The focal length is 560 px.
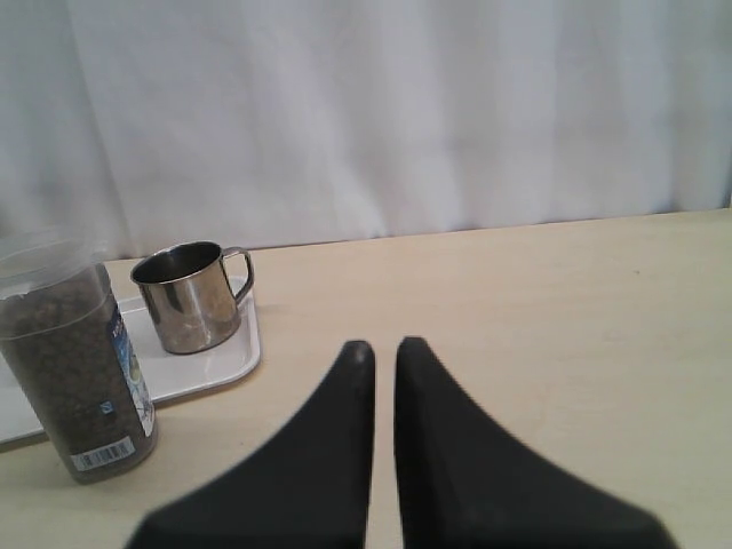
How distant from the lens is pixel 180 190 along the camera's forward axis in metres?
0.77

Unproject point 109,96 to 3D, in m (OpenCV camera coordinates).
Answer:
(-0.321, -0.197, 0.714)

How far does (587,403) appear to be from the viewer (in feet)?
1.41

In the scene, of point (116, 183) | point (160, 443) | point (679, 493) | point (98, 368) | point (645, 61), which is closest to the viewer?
point (679, 493)

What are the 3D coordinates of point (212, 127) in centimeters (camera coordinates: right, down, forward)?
(-19.5, -16.1, 72.4)

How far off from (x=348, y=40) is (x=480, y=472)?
0.66 m

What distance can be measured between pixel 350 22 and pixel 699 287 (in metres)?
0.47

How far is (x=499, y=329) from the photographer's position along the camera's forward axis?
0.53m

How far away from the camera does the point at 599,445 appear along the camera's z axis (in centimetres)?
38.8

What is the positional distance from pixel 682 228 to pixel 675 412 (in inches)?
14.11

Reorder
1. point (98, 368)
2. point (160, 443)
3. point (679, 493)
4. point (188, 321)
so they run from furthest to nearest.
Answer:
1. point (188, 321)
2. point (160, 443)
3. point (98, 368)
4. point (679, 493)

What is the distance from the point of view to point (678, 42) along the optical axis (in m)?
0.65

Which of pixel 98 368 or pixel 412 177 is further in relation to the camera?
pixel 412 177

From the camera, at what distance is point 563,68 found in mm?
668

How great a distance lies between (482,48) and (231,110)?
0.32 meters

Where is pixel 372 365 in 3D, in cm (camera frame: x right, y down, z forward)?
(0.1, 2.1, 10.3)

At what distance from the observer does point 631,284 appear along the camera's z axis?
1.915ft

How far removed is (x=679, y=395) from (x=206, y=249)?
44.9cm

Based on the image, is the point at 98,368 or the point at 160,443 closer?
the point at 98,368

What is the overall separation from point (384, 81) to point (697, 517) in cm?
53.6

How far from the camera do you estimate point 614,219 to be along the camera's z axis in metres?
0.74

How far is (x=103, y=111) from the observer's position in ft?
2.37

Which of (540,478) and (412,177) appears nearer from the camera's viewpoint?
(540,478)
